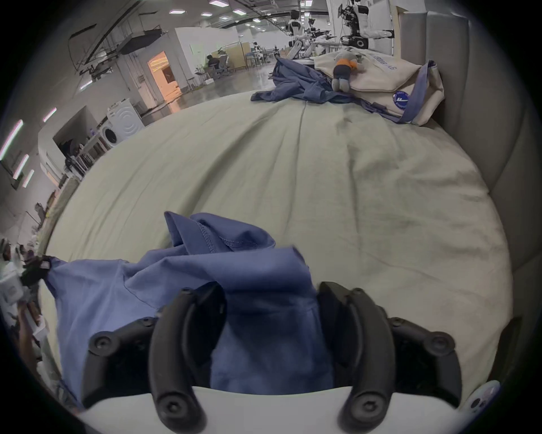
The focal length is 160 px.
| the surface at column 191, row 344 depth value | 5.4 centimeters. |
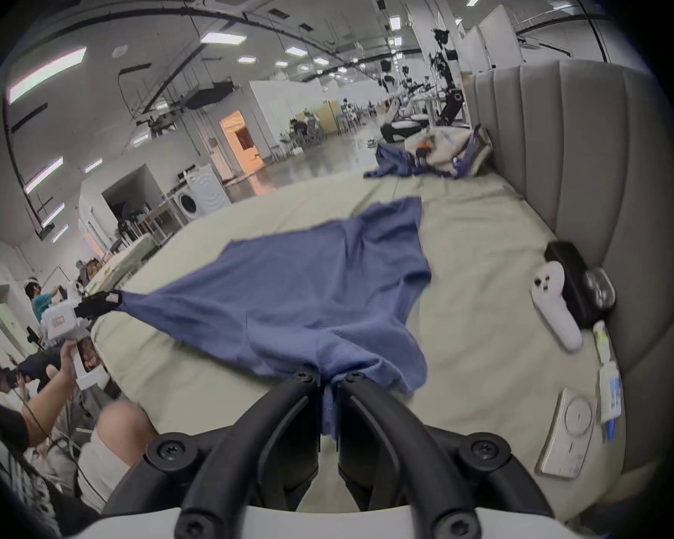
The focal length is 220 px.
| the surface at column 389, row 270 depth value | 35.8 centimeters. |
